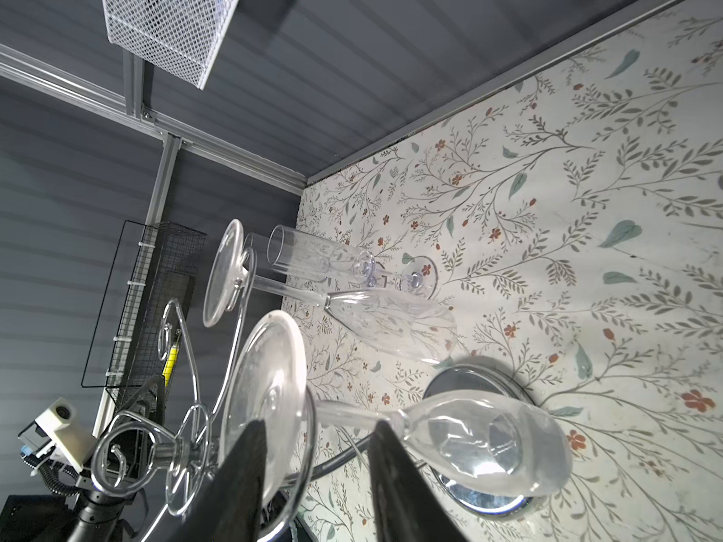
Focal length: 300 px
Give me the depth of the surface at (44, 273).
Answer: Around 56 cm
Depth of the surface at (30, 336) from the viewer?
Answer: Around 55 cm
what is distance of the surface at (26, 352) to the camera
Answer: Around 55 cm
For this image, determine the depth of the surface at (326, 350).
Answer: Around 65 cm
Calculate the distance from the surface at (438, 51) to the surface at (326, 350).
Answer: Around 53 cm
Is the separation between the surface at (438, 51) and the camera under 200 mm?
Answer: No
